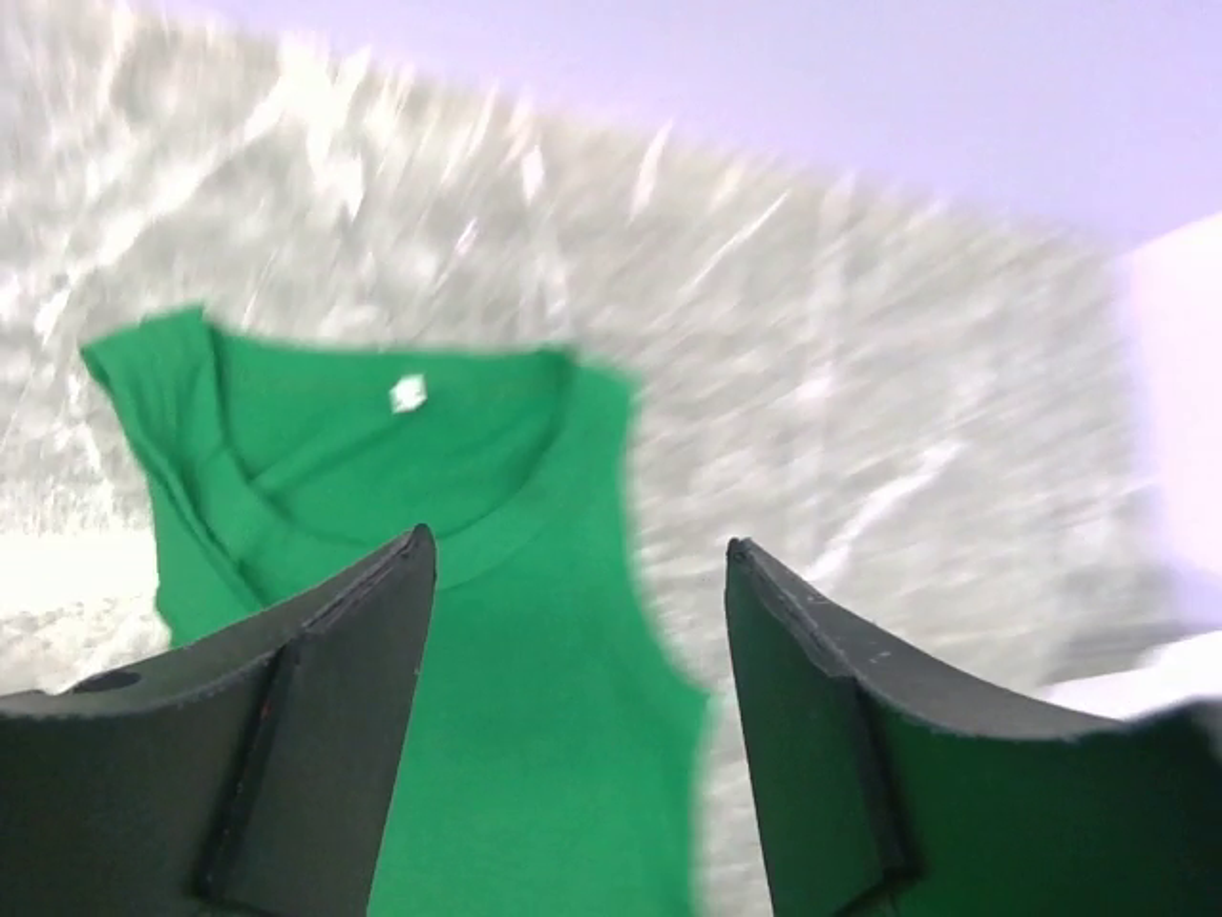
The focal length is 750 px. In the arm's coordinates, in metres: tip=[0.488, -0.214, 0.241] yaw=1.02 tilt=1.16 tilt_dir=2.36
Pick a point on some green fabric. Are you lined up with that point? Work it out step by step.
Green fabric: at (545, 791)
Spot straight below the gripper: (374, 595)
Gap right in the image ≈ 0.087 m
Gap up in the image ≈ -0.092 m
Image right, in the arm's axes = (cos(yaw), sin(yaw)) = (cos(1.02), sin(1.02)) = (0.523, 0.852)
Image up, in the arm's axes = (-sin(yaw), cos(yaw)) = (-0.852, 0.523)
Move = gap right × image right + gap up × image up = 0.087 × (0.523, 0.852) + (-0.092) × (-0.852, 0.523) = (0.124, 0.026) m
New position = tip + move = (0.488, -0.214) + (0.124, 0.026) = (0.612, -0.188) m
Distance to move = √(0.124² + 0.026²) = 0.127 m
Lined up (within 0.02 m)? 0.127 ≥ 0.02, so no
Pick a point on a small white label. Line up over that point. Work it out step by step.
Small white label: at (409, 392)
Spot straight below the gripper: (374, 595)
Gap right in the image ≈ 0.008 m
Gap up in the image ≈ 0.098 m
Image right, in the arm's axes = (cos(yaw), sin(yaw)) = (cos(1.02), sin(1.02)) = (0.523, 0.852)
Image up, in the arm's axes = (-sin(yaw), cos(yaw)) = (-0.852, 0.523)
Move = gap right × image right + gap up × image up = 0.008 × (0.523, 0.852) + 0.098 × (-0.852, 0.523) = (-0.079, 0.058) m
New position = tip + move = (0.488, -0.214) + (-0.079, 0.058) = (0.409, -0.156) m
Distance to move = √((-0.079)² + 0.058²) = 0.098 m
Lined up before the move (within 0.02 m)? 0.098 ≥ 0.02, so no
